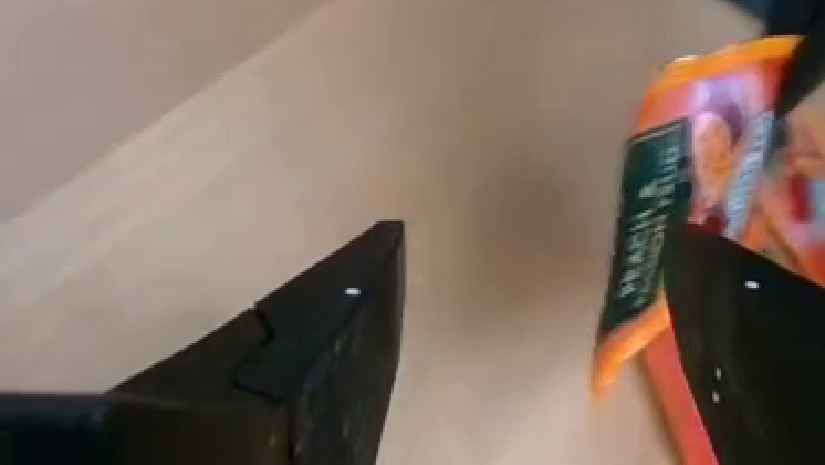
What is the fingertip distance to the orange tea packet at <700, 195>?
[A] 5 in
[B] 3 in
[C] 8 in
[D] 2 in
[D] 2 in

